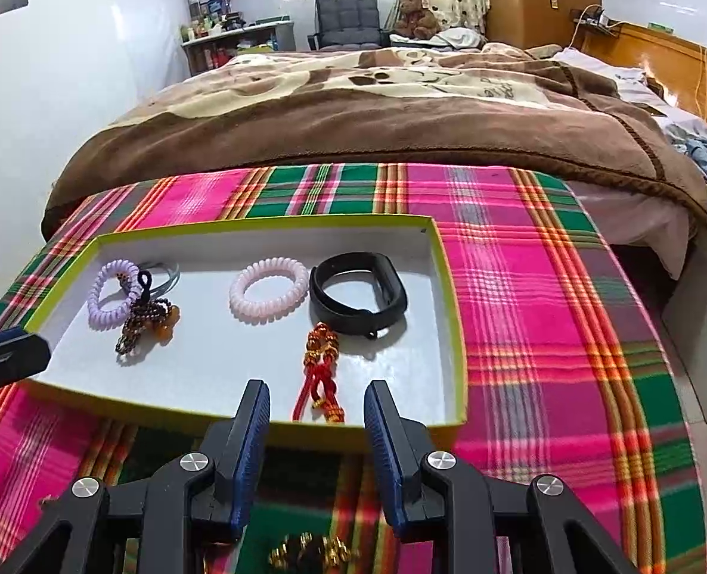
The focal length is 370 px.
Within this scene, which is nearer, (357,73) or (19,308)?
(19,308)

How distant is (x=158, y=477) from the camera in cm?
6.4

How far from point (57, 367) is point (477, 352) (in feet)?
0.922

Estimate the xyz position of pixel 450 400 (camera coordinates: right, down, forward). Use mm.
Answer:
(46, 52, 161)

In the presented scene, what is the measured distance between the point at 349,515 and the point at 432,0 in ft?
9.661

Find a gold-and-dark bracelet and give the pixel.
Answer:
(311, 553)

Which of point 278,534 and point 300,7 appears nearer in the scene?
point 278,534

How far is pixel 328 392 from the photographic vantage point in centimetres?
17.3

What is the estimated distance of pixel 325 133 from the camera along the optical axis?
2.170 ft

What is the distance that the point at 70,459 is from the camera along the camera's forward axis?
146 millimetres

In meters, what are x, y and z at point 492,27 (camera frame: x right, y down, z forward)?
(1.038, -1.826, 1.980)

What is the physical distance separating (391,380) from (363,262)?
0.086 metres

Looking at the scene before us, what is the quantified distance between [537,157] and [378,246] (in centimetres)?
53.3

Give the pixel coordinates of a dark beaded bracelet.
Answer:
[147,325]

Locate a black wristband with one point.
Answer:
(357, 294)

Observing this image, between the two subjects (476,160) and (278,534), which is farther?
(476,160)

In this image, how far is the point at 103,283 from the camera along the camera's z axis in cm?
24.0

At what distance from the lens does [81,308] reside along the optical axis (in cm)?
23.9

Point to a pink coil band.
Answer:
(269,289)

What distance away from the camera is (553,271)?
243 mm

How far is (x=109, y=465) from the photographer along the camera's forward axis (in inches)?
5.81

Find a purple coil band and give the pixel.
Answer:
(114, 300)

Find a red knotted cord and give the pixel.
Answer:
(321,371)
